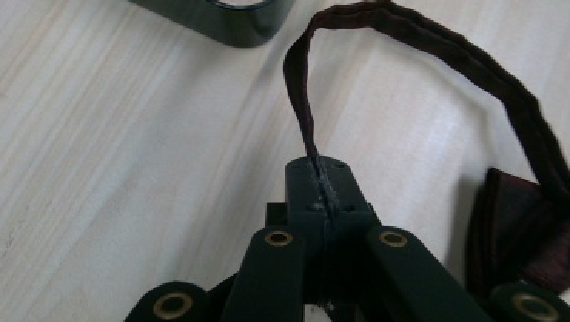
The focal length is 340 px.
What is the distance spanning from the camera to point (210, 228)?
0.442 ft

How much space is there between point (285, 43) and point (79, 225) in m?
0.114

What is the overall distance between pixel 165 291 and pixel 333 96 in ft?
0.363

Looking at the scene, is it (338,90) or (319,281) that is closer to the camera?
(319,281)

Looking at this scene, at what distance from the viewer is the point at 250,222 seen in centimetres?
13.6

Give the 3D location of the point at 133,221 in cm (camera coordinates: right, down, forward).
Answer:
(-6.1, 2.4, 13.3)

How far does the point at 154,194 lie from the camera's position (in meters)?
0.135

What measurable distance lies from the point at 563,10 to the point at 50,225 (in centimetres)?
25.1

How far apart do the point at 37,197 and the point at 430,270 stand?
144mm

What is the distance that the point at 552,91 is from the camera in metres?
0.155

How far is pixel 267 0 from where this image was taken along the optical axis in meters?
0.119

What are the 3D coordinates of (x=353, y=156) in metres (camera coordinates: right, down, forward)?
(0.029, -0.002, 0.144)

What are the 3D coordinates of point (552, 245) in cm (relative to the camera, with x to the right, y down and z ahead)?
(8.3, 2.6, 10.3)

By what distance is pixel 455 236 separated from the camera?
0.141m

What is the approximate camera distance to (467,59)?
14.6cm

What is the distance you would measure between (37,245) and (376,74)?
15.7cm

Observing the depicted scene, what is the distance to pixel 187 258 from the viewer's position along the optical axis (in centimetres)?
13.2

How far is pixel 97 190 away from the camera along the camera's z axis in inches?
5.28

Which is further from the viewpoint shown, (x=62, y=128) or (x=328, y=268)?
(x=62, y=128)

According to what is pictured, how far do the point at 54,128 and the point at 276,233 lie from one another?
115mm

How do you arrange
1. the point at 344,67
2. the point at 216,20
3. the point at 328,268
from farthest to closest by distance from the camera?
the point at 344,67
the point at 216,20
the point at 328,268

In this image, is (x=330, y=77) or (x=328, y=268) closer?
(x=328, y=268)

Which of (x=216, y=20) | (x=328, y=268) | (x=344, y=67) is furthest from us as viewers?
(x=344, y=67)
